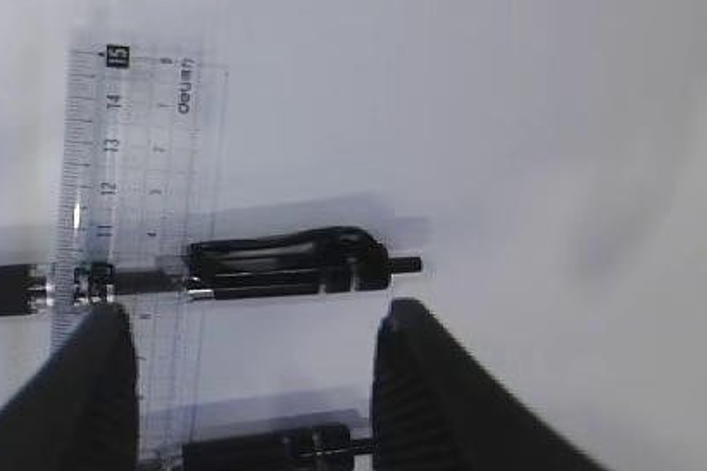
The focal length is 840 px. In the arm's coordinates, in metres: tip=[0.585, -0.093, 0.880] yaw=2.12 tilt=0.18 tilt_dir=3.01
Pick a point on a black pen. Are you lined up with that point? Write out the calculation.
Black pen: pixel (257, 463)
Where the gripper would land: (203, 151)
Gap right in the picture ≈ 0.012 m
Gap up in the picture ≈ -0.075 m
Picture right, in the arm's axes = (cos(yaw), sin(yaw)) = (cos(2.12), sin(2.12)) = (-0.522, 0.853)
Picture up, in the arm's axes = (-sin(yaw), cos(yaw)) = (-0.853, -0.522)
Move = gap right × picture right + gap up × picture up = 0.012 × (-0.522, 0.853) + (-0.075) × (-0.853, -0.522) = (0.058, 0.049) m
Goal = tip + move = (0.585, -0.093) + (0.058, 0.049) = (0.643, -0.044) m
Distance to move = √(0.058² + 0.049²) = 0.076 m
Lined up (within 0.02 m)? 0.076 ≥ 0.02, so no
